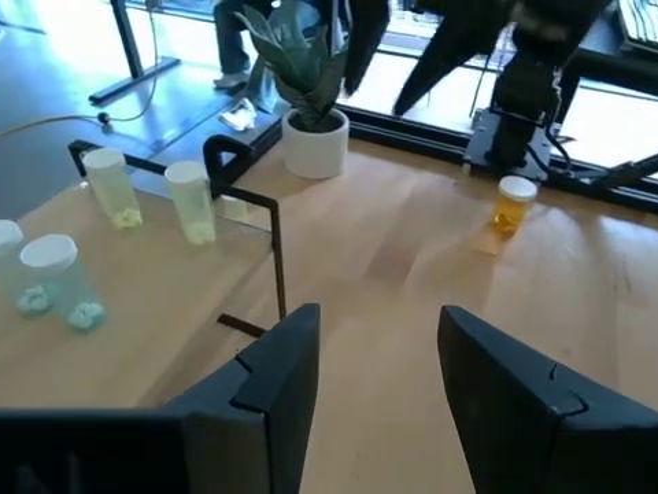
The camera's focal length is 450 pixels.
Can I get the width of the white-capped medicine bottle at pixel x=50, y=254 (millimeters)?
Probably around 24 millimeters.
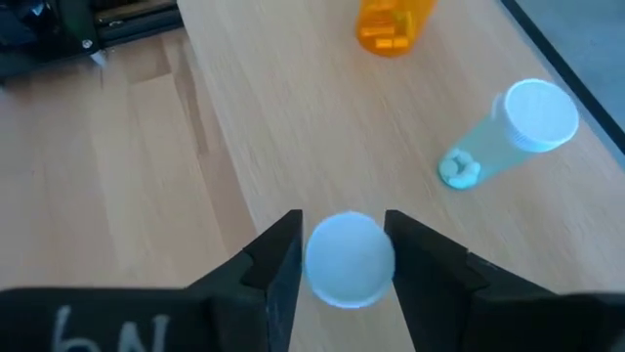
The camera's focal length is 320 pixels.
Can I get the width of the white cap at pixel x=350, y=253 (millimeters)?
Probably around 25 millimeters.
